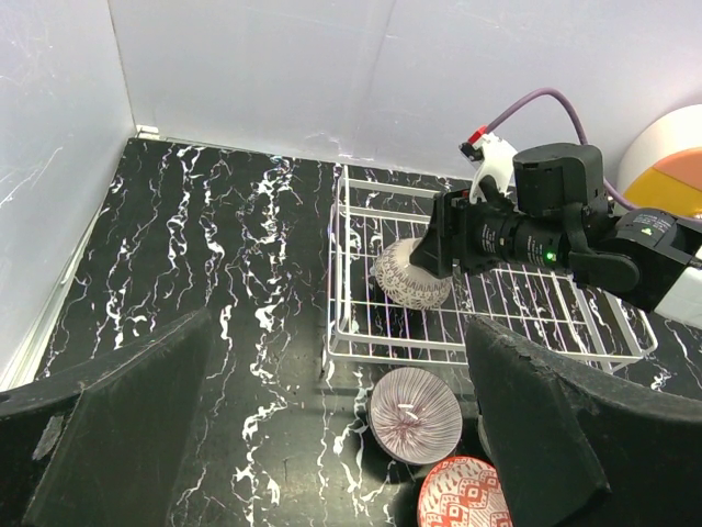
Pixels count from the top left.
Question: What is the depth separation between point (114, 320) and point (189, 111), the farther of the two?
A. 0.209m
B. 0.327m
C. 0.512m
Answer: A

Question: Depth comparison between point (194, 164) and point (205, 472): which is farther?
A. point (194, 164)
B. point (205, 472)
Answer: A

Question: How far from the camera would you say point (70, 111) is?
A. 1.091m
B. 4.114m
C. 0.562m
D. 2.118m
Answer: C

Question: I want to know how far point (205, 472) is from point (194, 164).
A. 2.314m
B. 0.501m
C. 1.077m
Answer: B

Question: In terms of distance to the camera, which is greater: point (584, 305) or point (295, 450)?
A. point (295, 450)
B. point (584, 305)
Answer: B

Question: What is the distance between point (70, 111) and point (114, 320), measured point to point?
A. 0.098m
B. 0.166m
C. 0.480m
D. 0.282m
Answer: D

